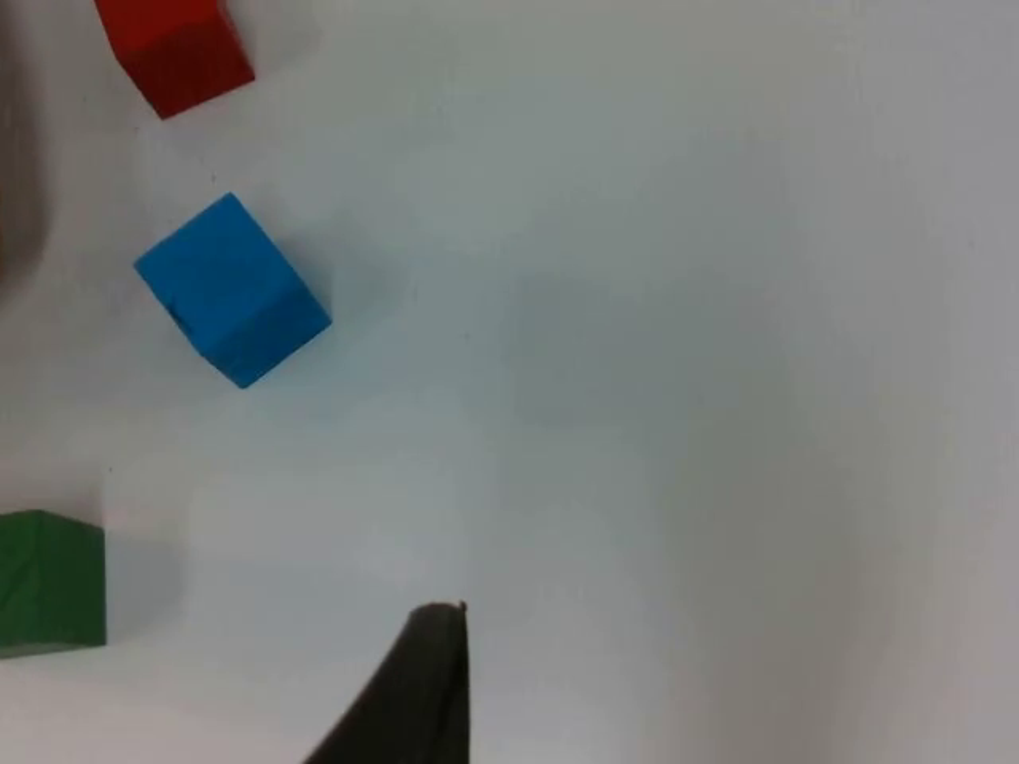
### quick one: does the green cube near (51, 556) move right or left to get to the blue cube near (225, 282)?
Right.

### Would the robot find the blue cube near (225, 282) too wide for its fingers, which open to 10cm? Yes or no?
No.

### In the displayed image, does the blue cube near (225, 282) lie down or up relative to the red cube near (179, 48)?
Down.

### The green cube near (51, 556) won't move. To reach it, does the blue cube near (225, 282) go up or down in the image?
Down.

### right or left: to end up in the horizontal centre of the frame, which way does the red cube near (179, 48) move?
Right.

